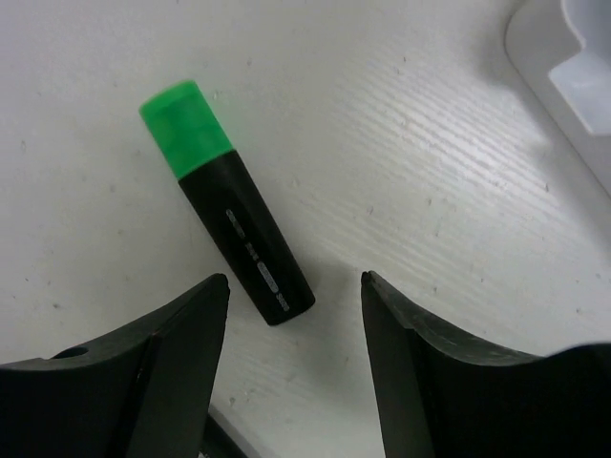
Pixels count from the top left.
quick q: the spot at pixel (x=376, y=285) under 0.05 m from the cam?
No.
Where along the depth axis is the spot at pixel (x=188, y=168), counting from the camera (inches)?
5.8
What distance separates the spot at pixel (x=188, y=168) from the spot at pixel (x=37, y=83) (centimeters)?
7.9
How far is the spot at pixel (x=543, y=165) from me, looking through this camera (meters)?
0.156
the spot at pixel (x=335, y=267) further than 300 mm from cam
No.
